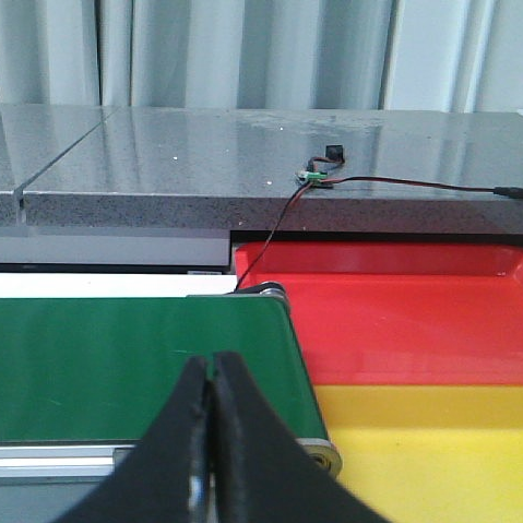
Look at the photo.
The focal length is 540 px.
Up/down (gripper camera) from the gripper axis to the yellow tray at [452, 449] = down
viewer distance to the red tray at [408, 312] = 52.3 cm
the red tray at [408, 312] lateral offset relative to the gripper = 18.7 cm to the right
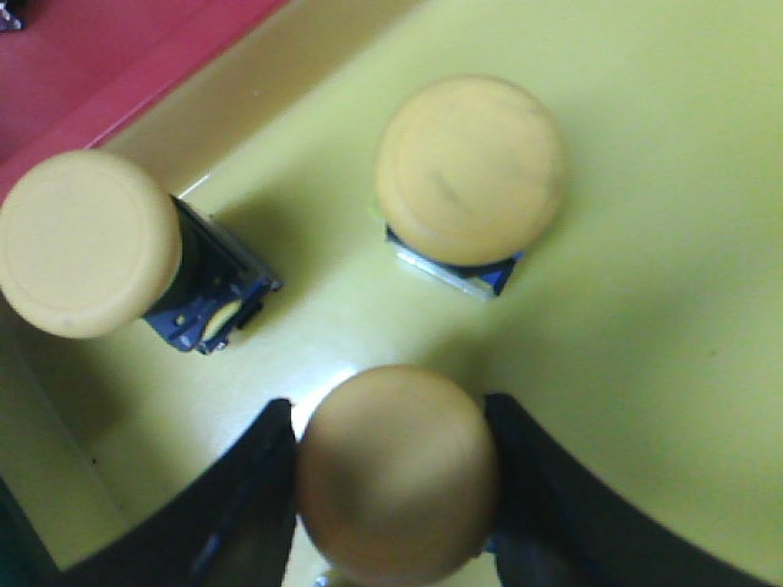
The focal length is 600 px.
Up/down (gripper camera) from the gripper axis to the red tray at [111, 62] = up
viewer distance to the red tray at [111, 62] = 21.2 cm
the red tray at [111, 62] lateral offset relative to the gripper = 10.0 cm to the left
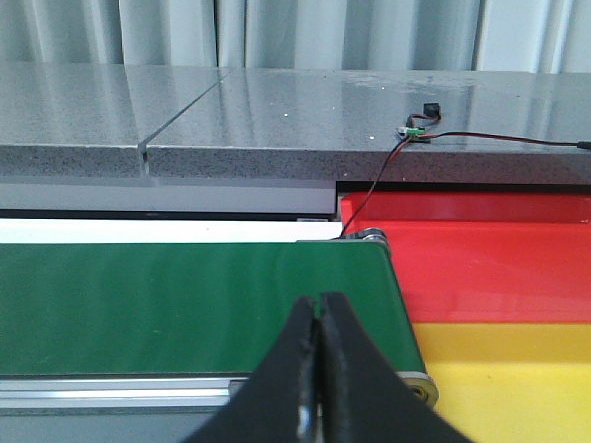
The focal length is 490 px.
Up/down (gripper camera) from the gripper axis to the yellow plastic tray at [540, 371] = down
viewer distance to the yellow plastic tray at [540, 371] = 36.9 cm
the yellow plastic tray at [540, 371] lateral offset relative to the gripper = 16.1 cm to the right
